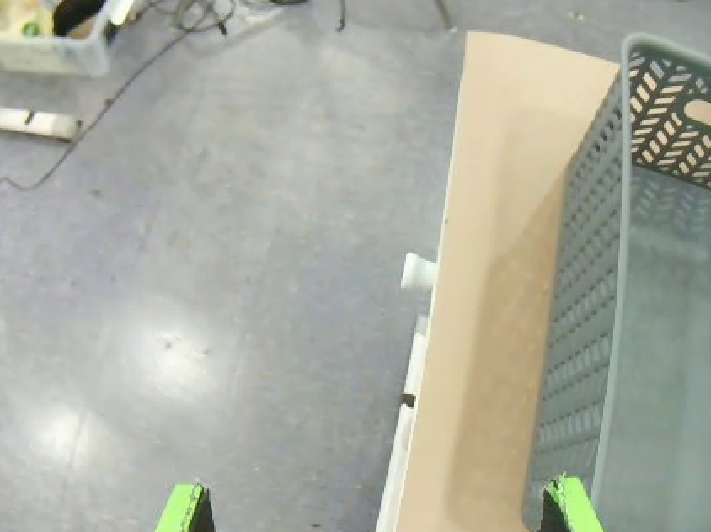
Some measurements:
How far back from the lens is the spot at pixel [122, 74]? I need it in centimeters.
Approximately 148cm
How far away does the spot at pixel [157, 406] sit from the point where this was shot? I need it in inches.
Approximately 46in
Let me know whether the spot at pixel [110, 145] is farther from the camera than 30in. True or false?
True
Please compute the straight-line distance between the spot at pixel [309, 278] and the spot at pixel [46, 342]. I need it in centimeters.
Approximately 59cm
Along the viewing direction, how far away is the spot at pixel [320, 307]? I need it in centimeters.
Approximately 126cm
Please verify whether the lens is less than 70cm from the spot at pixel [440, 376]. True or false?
True
